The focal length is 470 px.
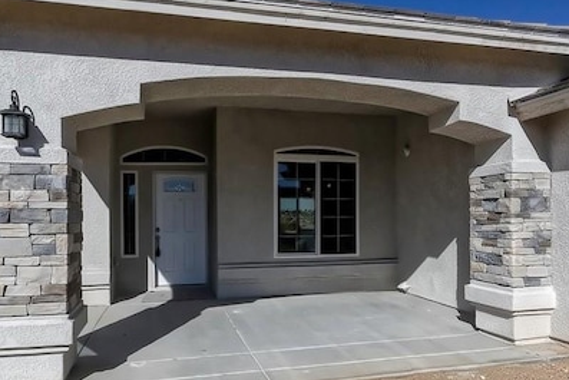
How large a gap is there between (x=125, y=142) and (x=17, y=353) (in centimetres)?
552

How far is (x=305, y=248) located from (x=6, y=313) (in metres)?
5.50

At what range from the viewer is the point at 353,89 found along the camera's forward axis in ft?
18.0

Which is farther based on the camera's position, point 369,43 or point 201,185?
point 201,185

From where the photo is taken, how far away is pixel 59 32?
455 cm

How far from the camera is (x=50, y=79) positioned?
452cm

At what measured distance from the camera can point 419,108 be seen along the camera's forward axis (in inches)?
236

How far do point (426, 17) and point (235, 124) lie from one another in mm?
4248

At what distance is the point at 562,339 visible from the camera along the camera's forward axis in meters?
5.55

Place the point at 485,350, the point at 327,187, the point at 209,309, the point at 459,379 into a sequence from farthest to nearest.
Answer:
the point at 327,187, the point at 209,309, the point at 485,350, the point at 459,379

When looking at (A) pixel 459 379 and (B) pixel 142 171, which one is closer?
(A) pixel 459 379

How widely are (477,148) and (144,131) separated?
6.12 m

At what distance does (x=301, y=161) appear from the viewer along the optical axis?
8.98 metres

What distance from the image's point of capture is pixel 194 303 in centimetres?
806

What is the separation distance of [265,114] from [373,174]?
2.39 m

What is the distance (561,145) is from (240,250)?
529 centimetres

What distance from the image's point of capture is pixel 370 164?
9.21 m

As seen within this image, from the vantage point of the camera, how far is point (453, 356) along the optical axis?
5135mm

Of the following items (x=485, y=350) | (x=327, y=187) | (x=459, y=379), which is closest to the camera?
(x=459, y=379)

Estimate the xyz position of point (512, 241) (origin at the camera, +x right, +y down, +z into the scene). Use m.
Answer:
(2.74, 0.62, 5.58)

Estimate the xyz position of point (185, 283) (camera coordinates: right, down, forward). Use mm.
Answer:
(-2001, 1897, 9581)

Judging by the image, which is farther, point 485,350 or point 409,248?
point 409,248

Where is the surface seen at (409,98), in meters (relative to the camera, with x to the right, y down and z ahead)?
(1.50, -1.10, 5.66)
